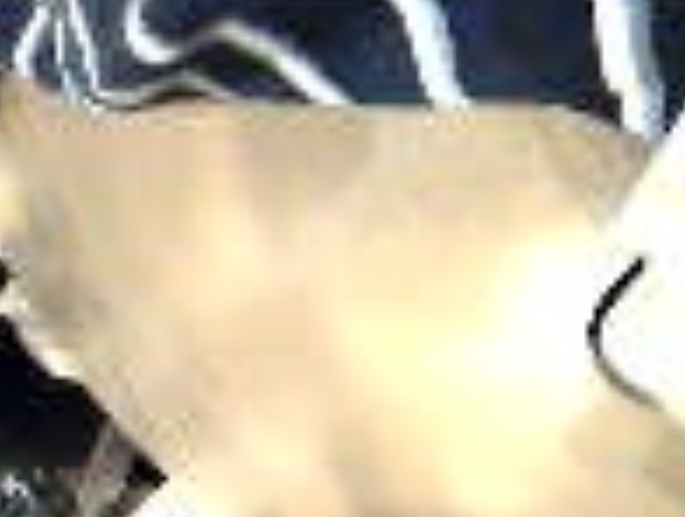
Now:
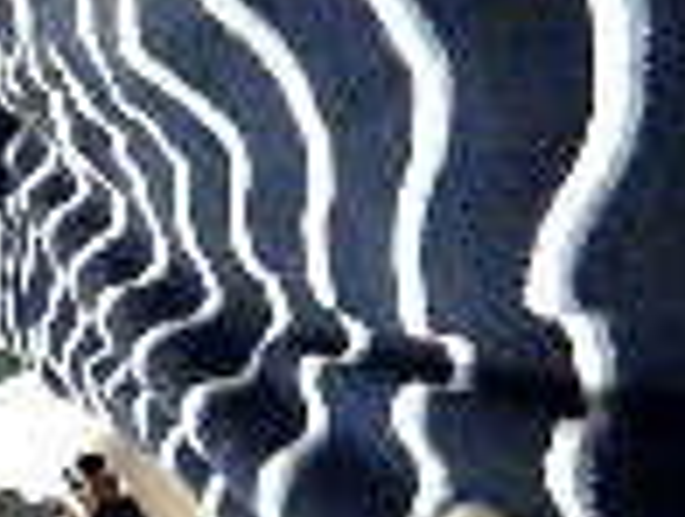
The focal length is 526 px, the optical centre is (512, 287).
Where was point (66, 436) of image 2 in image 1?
out of view
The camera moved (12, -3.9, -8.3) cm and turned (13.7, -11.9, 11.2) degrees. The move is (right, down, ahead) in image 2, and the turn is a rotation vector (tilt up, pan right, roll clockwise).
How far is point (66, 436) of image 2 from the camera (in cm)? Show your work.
Same point in image 1: out of view, so can't triangulate
Depth by eye ≈ 81.6 cm
